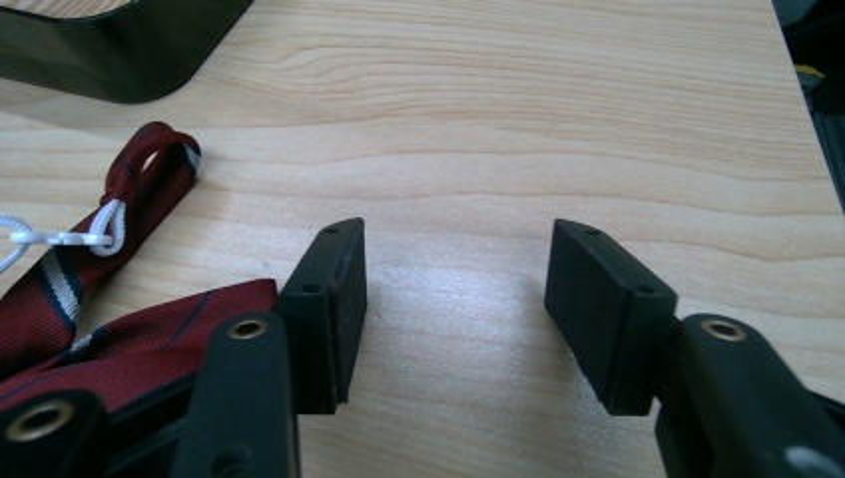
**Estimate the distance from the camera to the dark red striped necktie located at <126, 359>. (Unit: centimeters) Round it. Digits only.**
9

